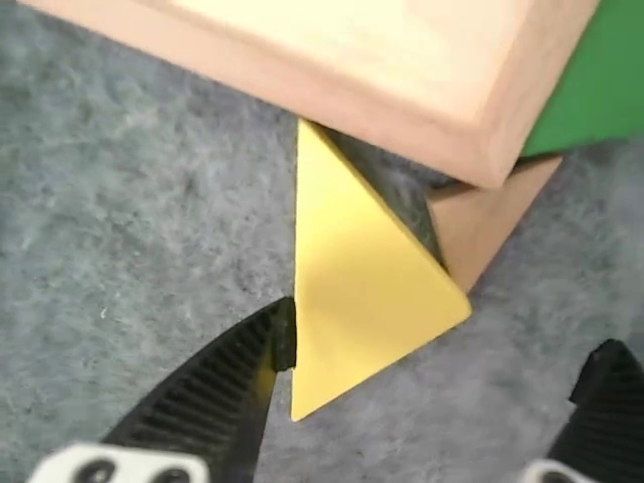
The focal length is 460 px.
Q: Tell me how far it is between the flat yellow triangle at (352, 303) and the square wooden tray at (352, 60).
A) 6.6 cm
B) 12.7 cm
A: A) 6.6 cm
Q: Tell me how far it is between the grey felt mat at (122, 222) and pixel (564, 25).
A) 12.3 cm
B) 6.5 cm
C) 3.4 cm
A: A) 12.3 cm
Q: Tell me how far it is between pixel (499, 15) and pixel (232, 209).
A) 8.3 cm
B) 12.2 cm
C) 5.6 cm
A: A) 8.3 cm
Q: Tell me how far it is between pixel (165, 353) and pixel (383, 164).
A) 9.3 cm
B) 6.1 cm
A: A) 9.3 cm
Q: Tell me how far it is between pixel (308, 197) and pixel (601, 86).
A) 7.6 cm
B) 4.2 cm
C) 13.8 cm
A: A) 7.6 cm
Q: Range to the square wooden tray at (352, 60)?
A) 11.0 cm
B) 16.9 cm
C) 26.1 cm
A: A) 11.0 cm
Q: What depth would a depth sensor at the camera report for the grey felt mat at (122, 222)?
A) 7.2 cm
B) 3.9 cm
C) 13.4 cm
D) 2.1 cm
A: C) 13.4 cm
